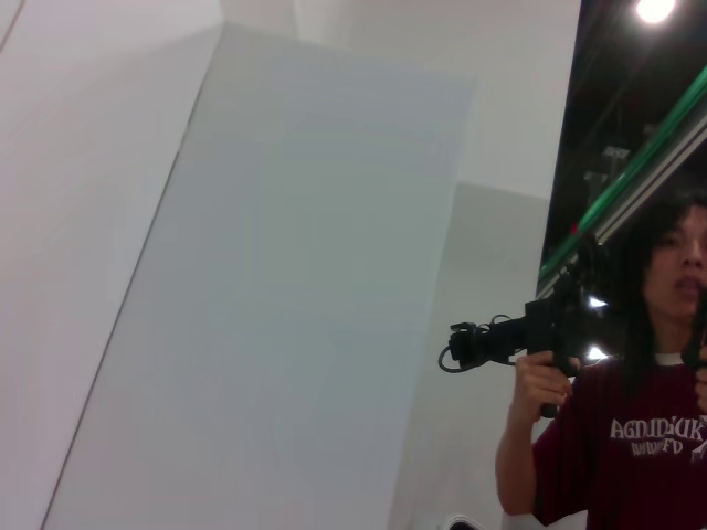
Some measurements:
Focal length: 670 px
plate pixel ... not found
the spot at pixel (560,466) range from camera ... 3.6 feet
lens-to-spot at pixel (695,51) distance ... 12.8 feet
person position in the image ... (641,420)
